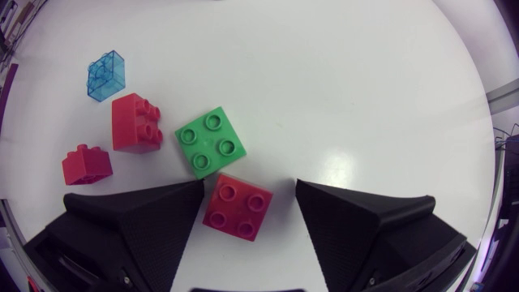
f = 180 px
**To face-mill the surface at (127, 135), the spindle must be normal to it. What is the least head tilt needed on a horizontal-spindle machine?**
88°

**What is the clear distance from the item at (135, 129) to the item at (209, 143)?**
0.014 m

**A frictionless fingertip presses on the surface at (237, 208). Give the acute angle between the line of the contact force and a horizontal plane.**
89°

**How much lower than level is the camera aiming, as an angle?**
82°

